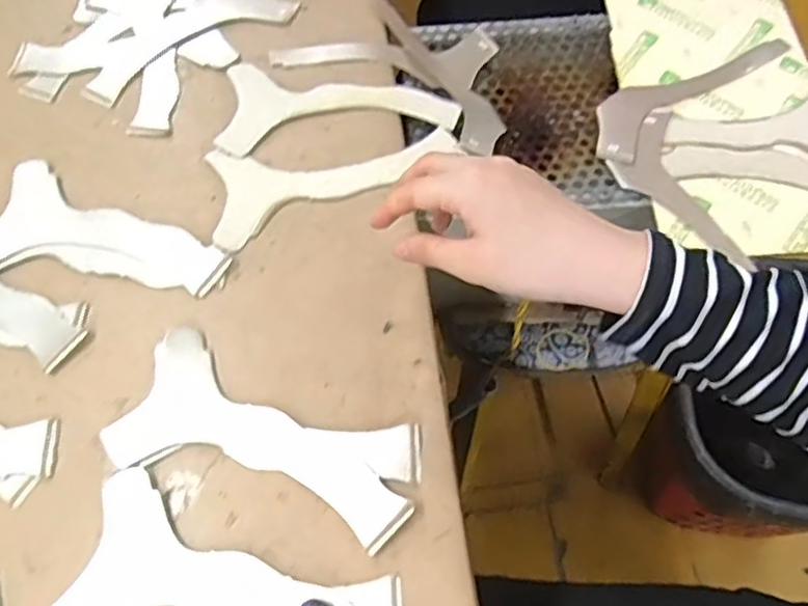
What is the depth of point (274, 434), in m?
0.411
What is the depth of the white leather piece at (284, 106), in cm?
53.5
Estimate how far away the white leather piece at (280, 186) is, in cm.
50.9
